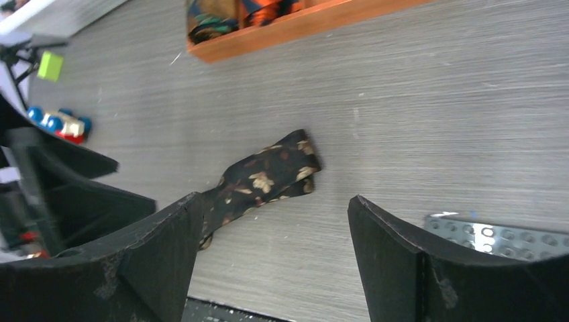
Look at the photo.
point (x=119, y=64) z-depth: 52 cm
point (x=174, y=41) depth (from camera): 47 cm
point (x=175, y=94) camera range: 46 cm
point (x=551, y=27) camera depth: 28 cm
point (x=247, y=215) distance to camera: 40 cm
distance from camera to point (x=539, y=241): 27 cm
point (x=58, y=87) range from camera: 58 cm
